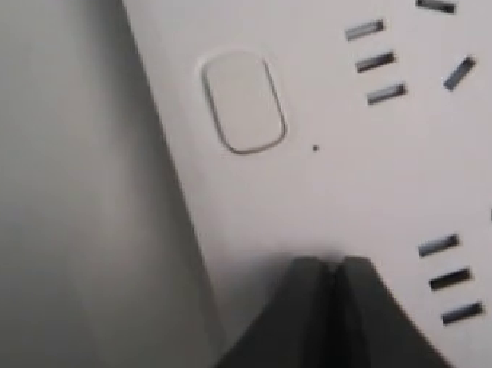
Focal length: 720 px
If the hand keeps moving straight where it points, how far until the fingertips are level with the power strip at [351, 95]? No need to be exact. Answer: 2 cm along the approach axis.
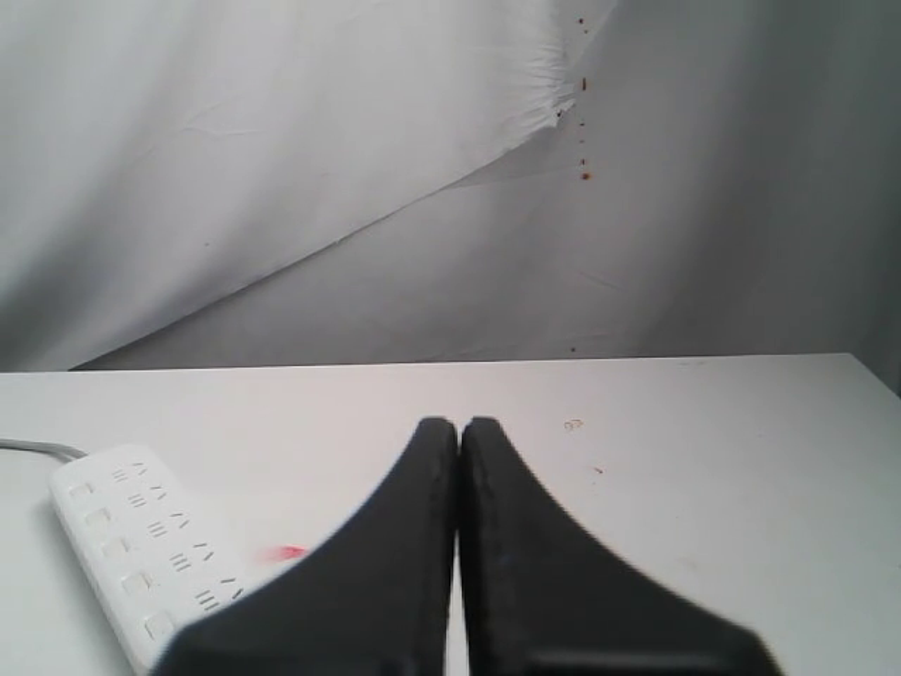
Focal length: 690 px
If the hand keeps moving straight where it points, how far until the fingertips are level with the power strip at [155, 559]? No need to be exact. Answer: 24 cm along the approach axis.
